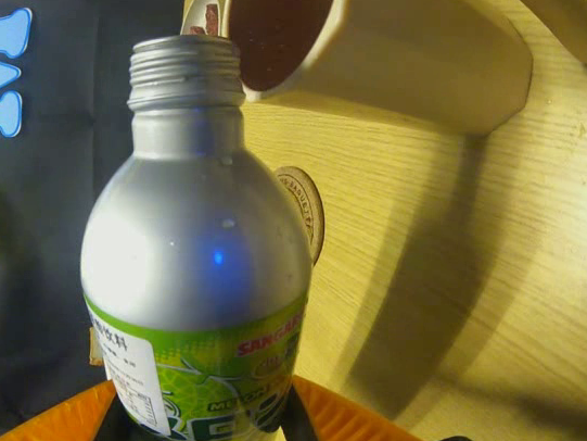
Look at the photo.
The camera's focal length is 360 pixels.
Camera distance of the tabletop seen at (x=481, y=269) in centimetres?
15.3 cm.
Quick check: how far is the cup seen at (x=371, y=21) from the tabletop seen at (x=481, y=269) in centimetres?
13.2 cm.
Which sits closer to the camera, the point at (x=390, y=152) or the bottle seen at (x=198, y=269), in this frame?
The bottle seen at (x=198, y=269).
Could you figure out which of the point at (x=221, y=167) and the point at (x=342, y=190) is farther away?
The point at (x=342, y=190).
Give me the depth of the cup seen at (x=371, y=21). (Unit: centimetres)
7.7 cm.
